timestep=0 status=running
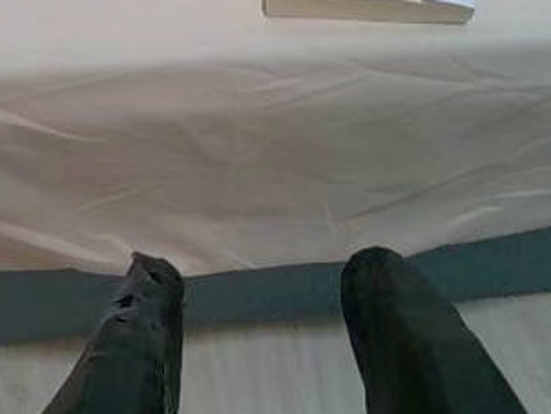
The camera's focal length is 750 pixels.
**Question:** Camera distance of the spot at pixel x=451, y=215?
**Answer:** 701 mm

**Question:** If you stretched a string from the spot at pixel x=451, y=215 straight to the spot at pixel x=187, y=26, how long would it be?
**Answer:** 313 mm

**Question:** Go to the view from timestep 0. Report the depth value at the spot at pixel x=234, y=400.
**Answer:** 784 mm

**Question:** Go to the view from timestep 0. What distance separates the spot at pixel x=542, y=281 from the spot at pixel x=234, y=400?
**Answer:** 395 mm

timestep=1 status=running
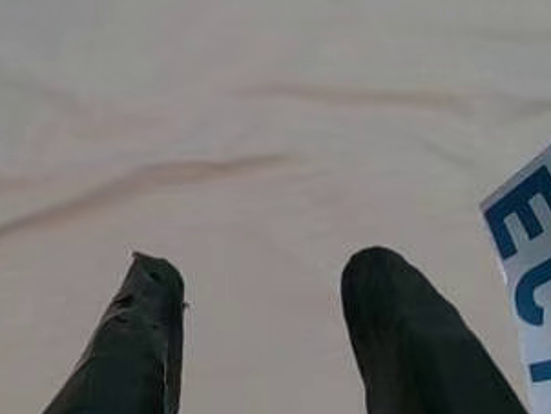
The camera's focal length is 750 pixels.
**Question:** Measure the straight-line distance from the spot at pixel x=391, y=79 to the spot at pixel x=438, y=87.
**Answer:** 36 mm

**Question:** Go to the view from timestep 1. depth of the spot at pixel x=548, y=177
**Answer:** 307 mm

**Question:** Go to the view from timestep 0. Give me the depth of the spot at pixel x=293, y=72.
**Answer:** 540 mm

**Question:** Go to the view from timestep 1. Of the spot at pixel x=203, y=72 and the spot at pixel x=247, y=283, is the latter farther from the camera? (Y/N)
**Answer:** N

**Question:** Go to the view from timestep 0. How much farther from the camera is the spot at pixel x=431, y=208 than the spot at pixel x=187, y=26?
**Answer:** 157 mm

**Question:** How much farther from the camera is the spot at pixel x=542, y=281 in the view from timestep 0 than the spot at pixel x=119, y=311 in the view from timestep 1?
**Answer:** 827 mm

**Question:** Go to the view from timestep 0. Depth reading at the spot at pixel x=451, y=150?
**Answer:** 629 mm

